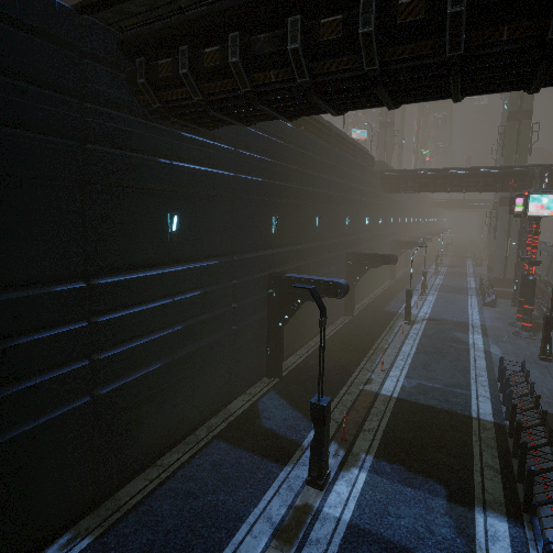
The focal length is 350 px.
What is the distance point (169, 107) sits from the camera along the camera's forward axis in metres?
8.76

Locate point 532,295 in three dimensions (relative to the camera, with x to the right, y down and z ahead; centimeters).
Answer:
(1667, 115, 2309)

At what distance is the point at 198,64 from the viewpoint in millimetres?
7385

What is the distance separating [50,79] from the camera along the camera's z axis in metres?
6.97

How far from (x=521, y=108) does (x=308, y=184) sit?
32.2 m

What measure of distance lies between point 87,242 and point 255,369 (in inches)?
398

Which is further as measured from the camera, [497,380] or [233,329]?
[497,380]

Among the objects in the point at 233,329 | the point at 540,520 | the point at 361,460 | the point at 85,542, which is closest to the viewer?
the point at 85,542

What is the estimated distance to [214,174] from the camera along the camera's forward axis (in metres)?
11.9

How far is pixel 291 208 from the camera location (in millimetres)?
17970

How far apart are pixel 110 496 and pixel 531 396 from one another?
15189 mm

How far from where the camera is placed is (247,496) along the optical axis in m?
9.92

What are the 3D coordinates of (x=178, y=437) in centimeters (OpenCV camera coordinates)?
(-328, 534, 1215)

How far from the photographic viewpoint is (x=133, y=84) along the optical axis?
8.43 m

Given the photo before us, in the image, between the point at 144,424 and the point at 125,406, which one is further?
the point at 144,424

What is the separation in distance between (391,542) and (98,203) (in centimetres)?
1069

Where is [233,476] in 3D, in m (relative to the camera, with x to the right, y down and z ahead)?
(-1.25, 5.78, 10.62)

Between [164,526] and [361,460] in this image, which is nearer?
[164,526]

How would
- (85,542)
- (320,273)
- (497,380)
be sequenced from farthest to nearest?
(320,273), (497,380), (85,542)

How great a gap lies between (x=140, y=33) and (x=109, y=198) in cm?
389

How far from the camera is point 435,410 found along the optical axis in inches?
567

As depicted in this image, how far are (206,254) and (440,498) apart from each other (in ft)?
32.8

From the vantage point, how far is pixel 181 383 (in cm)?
1198
